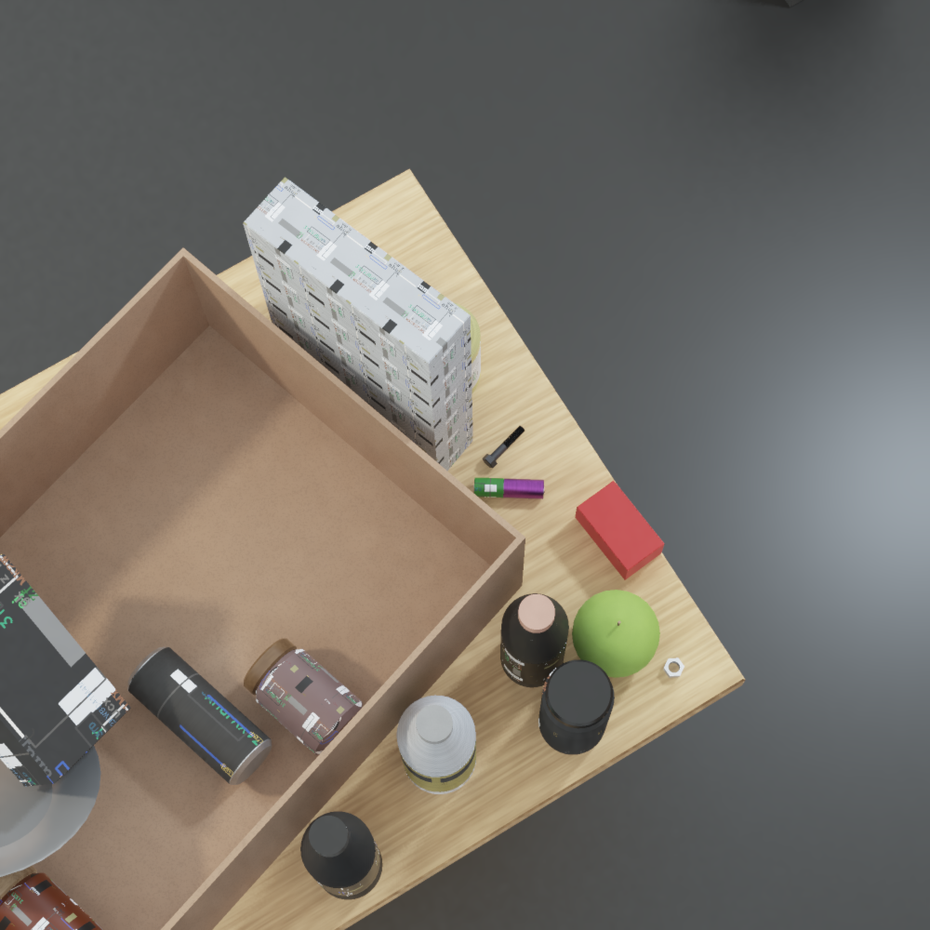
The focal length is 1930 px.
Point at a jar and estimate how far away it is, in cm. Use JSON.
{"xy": [301, 695], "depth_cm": 168.8}
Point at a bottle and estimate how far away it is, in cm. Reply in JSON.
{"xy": [341, 855], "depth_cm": 151.2}
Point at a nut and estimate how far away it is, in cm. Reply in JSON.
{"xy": [670, 673], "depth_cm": 174.7}
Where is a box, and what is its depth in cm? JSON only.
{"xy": [366, 320], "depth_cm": 152.8}
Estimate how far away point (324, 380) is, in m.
1.683
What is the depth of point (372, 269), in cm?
153.1
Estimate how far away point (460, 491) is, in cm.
163.4
